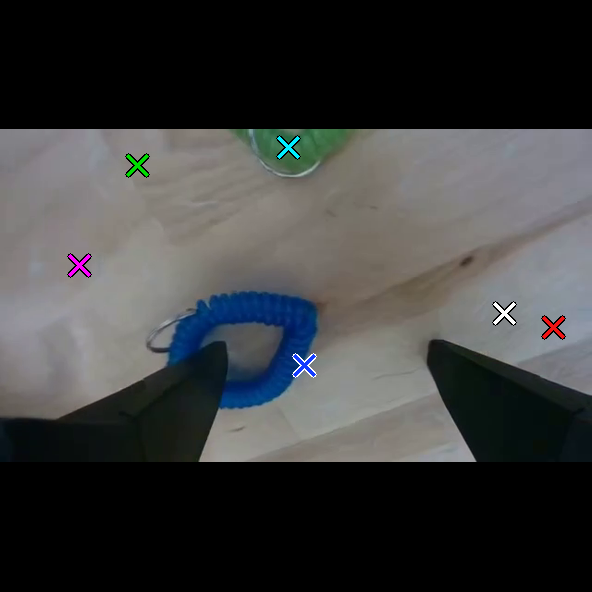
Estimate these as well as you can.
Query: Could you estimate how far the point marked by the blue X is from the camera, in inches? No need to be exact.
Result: Approx. 5in.
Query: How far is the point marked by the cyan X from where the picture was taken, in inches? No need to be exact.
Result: Approx. 3in.
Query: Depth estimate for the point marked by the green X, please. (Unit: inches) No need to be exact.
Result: Approx. 4in.
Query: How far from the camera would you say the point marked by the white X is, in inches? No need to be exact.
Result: Approx. 4in.
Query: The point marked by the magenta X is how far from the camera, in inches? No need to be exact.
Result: Approx. 4in.
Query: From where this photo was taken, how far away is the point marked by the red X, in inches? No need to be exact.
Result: Approx. 4in.
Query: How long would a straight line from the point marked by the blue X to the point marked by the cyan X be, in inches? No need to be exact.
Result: Approx. 3in.
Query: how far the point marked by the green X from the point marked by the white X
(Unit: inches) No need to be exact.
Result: Approx. 5in.
